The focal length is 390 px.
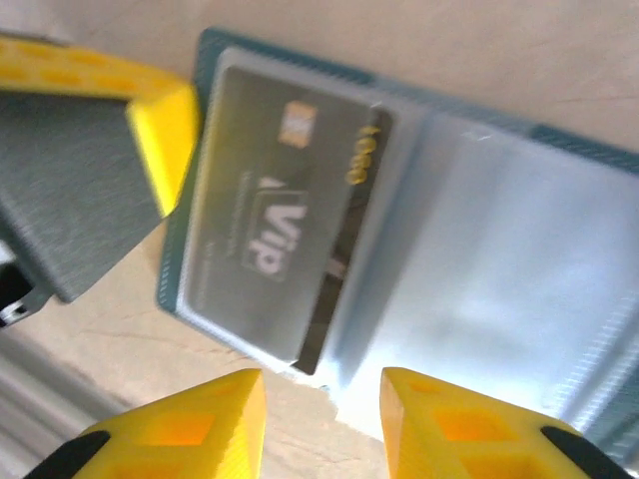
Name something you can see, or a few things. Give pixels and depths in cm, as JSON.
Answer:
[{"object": "card", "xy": [270, 229], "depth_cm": 12.3}]

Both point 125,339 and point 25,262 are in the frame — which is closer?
point 25,262

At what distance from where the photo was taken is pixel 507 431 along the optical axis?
0.063 meters

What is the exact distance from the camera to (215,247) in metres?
0.134

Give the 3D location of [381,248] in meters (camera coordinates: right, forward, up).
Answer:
(0.019, 0.110, -0.002)

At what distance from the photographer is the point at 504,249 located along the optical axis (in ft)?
0.326

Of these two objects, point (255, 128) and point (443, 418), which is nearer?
point (443, 418)

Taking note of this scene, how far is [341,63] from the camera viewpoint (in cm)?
11.1

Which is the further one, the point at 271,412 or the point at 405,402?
the point at 271,412

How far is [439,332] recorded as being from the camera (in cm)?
11.1

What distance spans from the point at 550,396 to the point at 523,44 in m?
0.092

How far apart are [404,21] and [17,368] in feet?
0.844

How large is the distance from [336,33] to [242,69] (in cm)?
3.1

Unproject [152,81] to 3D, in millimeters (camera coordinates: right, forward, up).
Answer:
(-46, 111, 45)

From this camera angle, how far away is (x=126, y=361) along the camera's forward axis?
18.1cm

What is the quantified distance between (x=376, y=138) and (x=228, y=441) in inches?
3.15

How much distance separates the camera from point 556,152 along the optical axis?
0.098m

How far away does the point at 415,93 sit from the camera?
10.7 centimetres
